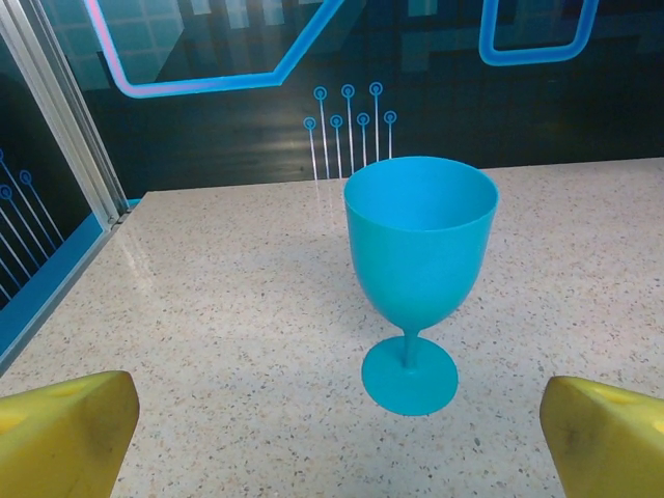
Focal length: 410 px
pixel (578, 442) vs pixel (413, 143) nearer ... pixel (578, 442)
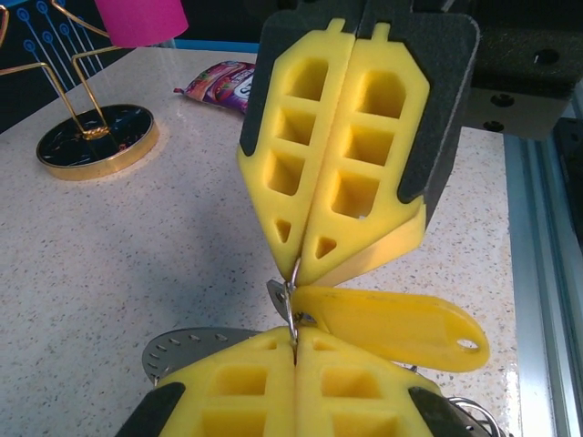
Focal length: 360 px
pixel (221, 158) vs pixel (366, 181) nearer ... pixel (366, 181)
